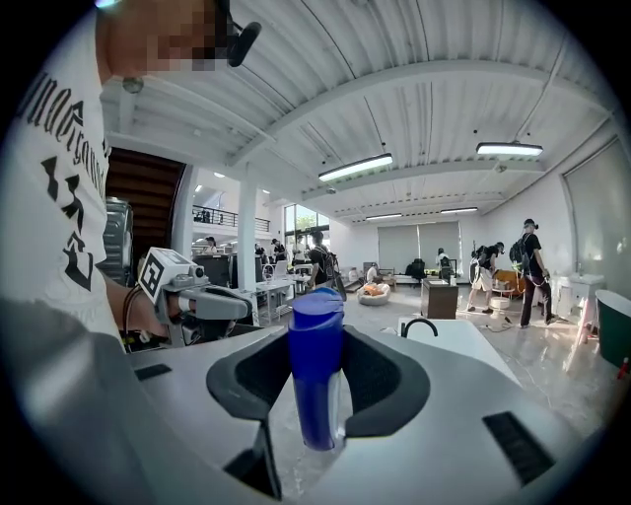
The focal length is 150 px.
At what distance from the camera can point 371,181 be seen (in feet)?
9.08

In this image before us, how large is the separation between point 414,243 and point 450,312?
3.79 metres

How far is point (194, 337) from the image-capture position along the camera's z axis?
0.18 metres

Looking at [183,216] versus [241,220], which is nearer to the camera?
[183,216]

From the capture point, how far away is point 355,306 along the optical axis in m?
3.62

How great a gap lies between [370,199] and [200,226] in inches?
284.28

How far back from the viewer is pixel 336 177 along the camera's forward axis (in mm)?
2300

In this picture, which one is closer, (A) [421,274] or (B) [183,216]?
(B) [183,216]

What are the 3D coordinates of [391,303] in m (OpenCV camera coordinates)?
(1.944, 1.343, 3.604)

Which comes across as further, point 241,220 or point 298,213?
point 298,213

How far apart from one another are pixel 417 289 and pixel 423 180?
370.0 cm

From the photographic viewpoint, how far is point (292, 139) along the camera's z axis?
1869mm

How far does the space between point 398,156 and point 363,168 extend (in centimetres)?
79.7

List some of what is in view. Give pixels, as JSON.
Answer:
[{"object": "blue bottle", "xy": [315, 380]}]

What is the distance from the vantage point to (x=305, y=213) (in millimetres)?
5699

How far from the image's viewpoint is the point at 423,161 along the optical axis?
211.2 centimetres

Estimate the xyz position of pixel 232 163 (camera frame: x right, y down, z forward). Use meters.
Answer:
(-1.387, -1.438, 1.983)

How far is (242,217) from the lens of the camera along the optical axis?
229.9 centimetres
